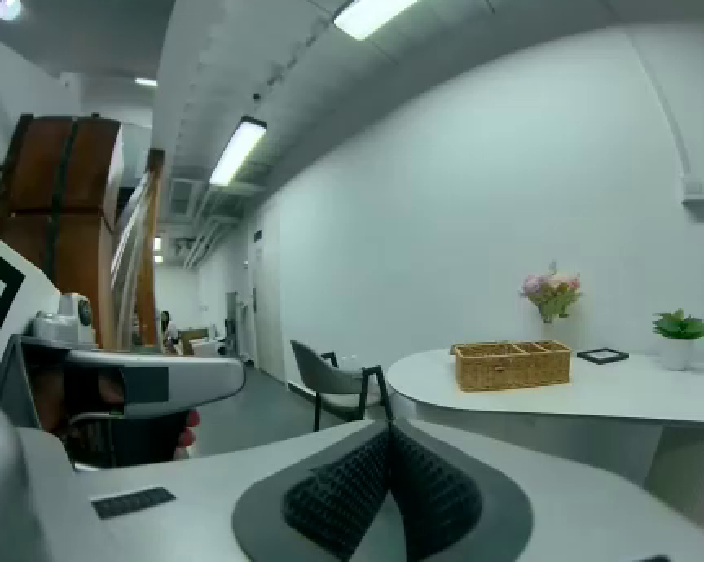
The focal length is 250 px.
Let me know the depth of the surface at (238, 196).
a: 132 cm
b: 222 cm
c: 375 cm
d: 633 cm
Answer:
c
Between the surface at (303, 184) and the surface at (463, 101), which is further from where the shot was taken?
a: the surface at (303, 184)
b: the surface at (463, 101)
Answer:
a
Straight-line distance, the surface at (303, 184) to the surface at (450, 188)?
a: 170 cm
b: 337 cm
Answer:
a
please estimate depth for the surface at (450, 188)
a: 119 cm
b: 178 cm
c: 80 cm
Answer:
a
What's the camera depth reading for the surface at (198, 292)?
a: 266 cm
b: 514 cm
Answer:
b
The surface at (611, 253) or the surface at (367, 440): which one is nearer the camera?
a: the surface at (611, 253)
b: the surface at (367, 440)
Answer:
b
